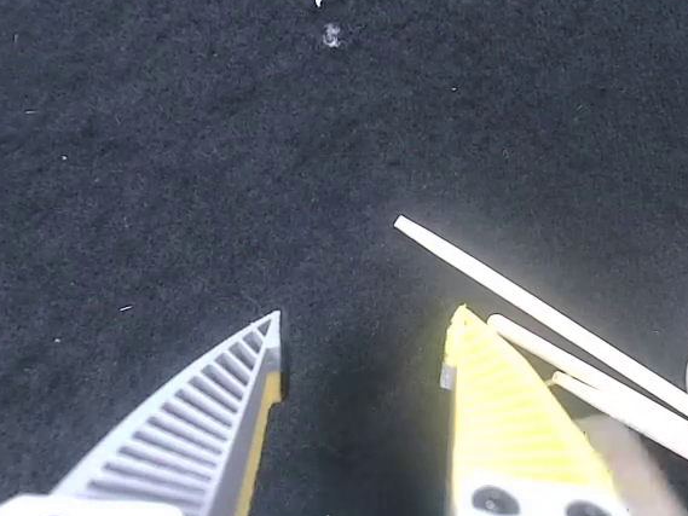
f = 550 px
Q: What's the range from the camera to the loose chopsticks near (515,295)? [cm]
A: 18.1 cm
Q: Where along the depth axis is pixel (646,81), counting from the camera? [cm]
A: 21.7 cm
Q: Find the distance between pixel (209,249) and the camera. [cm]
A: 17.2 cm
